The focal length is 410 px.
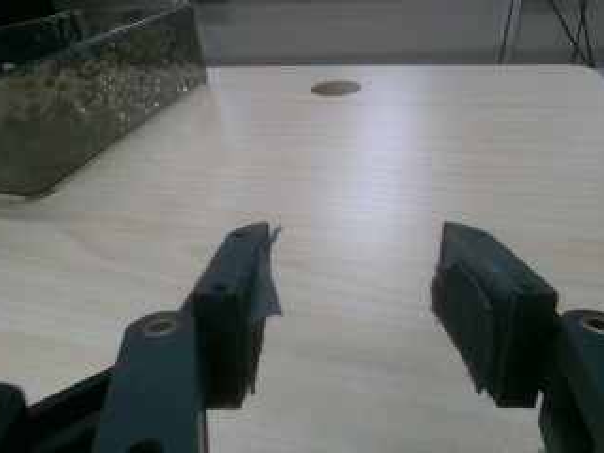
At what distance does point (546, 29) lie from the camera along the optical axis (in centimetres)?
133.1

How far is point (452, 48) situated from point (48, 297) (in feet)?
5.165

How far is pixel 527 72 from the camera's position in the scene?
0.391m

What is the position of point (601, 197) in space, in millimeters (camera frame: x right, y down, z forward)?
(169, -17, 224)

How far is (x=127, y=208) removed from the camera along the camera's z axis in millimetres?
260

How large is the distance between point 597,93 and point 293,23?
4.556 feet

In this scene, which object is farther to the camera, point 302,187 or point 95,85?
point 95,85

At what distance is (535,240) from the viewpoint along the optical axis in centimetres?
20.0

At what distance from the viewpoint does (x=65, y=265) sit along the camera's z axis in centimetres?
22.0

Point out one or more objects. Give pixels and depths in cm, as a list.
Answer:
- bin (40, 114): 27.1 cm

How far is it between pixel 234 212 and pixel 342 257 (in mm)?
76

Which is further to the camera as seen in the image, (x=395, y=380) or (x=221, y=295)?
(x=395, y=380)

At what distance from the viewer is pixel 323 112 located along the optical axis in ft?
1.177

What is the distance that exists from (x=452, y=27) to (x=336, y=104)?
4.248 ft

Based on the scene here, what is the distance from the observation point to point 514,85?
14.51 inches

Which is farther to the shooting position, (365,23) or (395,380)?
(365,23)

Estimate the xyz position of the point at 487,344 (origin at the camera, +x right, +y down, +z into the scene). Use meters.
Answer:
(0.033, 0.021, 0.071)

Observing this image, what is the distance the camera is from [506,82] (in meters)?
0.377
